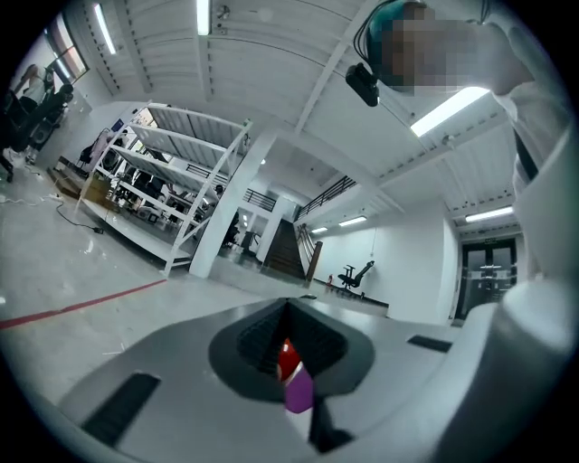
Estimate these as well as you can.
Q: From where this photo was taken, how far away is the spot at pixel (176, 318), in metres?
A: The depth is 0.574 m.
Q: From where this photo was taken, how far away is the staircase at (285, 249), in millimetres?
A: About 5024 mm.
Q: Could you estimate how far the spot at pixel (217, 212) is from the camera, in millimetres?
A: 1607 mm from the camera.
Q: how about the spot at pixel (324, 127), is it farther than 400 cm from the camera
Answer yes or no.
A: no
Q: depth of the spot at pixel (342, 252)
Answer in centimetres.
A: Somewhere near 479.5 cm.
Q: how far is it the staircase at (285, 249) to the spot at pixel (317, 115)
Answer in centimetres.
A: Straight line: 415.5 cm.
